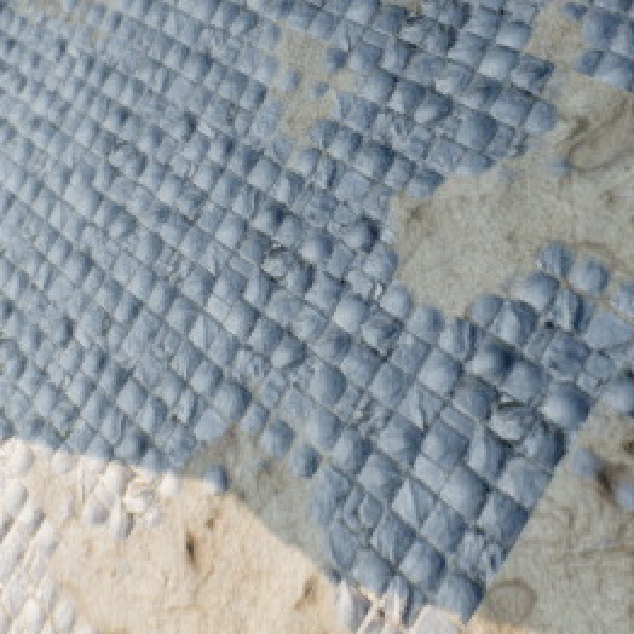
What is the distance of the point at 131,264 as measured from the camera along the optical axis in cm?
640

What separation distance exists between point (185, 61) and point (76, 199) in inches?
61.9

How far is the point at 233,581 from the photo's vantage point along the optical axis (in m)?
5.54

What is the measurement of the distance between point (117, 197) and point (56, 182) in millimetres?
789

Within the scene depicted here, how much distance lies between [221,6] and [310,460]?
385 cm

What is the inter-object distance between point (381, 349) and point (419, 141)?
146 centimetres

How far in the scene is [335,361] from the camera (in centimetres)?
540

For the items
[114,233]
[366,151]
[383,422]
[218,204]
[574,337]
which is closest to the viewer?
[574,337]

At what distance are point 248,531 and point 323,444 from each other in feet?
2.60

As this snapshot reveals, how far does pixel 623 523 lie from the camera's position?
444cm

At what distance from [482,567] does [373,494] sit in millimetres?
772

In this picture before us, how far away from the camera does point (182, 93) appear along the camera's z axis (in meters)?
6.44

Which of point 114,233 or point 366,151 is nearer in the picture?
point 366,151

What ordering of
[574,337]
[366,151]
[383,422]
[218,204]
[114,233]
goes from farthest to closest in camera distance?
1. [114,233]
2. [218,204]
3. [366,151]
4. [383,422]
5. [574,337]

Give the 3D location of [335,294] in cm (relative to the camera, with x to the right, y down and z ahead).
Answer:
(13, -20, 547)

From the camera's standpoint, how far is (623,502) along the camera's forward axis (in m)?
4.45

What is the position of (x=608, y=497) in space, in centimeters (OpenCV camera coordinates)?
(161, 94, 449)

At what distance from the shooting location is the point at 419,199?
5.25 m

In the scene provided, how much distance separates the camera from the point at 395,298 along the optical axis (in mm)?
5246

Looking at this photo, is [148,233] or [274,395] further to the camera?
[148,233]

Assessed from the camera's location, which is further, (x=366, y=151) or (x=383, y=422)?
(x=366, y=151)

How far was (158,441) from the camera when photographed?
6.00 metres

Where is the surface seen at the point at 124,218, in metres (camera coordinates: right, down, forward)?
(-1.63, -0.87, 6.52)
